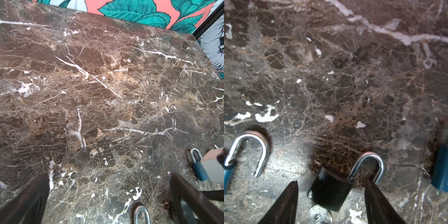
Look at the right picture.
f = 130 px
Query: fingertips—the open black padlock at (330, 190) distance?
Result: 0.4 in
